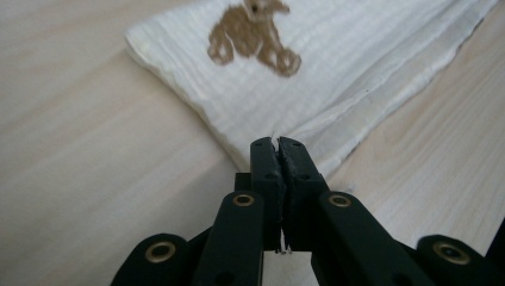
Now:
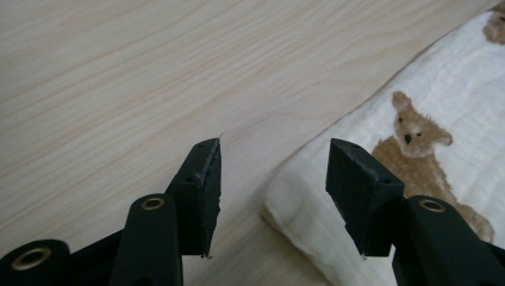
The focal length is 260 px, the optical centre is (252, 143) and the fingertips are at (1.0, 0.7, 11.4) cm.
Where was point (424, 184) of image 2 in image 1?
[260, 35]
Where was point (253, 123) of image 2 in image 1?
out of view
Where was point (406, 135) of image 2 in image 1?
[254, 6]
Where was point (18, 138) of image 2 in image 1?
out of view
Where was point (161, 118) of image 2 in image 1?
out of view
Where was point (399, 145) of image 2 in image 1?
[247, 13]
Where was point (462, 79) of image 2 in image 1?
out of view
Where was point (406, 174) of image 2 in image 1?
[248, 30]
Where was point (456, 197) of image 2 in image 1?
[282, 43]
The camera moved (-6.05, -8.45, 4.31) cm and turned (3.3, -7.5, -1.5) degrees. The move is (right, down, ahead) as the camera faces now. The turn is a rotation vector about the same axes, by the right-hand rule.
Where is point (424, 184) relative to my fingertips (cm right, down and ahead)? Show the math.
In image 1: (260, 35)
Lens distortion: small
Without the rotation = (260, 35) rotated by (-3.3, 7.5, 1.5) degrees = (296, 52)
Shift in y = 52 − 184 = -132 px
Pixels from centre = 52 − 143 = -91 px
Depth = (focal length × move down − pixels from centre × move ahead) / shift = (260 × (-8.45) − (-91) × 4.31) / (-132) = (-2197 − (-392.21)) / (-132) = -1804.79 / (-132) = 13.7 cm
Right of the camera = (x − centre x) × depth / focal length = (424 − 252) × 13.7 / 260 = 9.1 cm
Down from the camera = (y − centre y) × depth / focal length = (184 − 143) × 13.7 / 260 = 2.2 cm
Offset = (right, down, depth) − fingertips = (9.1, 2.2, 13.7) − (1.0, 0.7, 11.4) = (8.1, 1.5, 2.3) cm
Between the fingers? no
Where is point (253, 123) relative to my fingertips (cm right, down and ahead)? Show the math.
In image 1: out of view, so can't triangulate
Estimated depth ≈ 15.3 cm
Right of the camera = (x − centre x) × depth / focal length = (253 − 252) × 15.3 / 260 = 0.1 cm
Down from the camera = (y − centre y) × depth / focal length = (123 − 143) × 15.3 / 260 = -1.2 cm
Offset = (right, down, depth) − fingertips = (0.1, -1.2, 15.3) − (1.0, 0.7, 11.4) = (-0.9, -1.9, 3.9) cm
Between the fingers? no
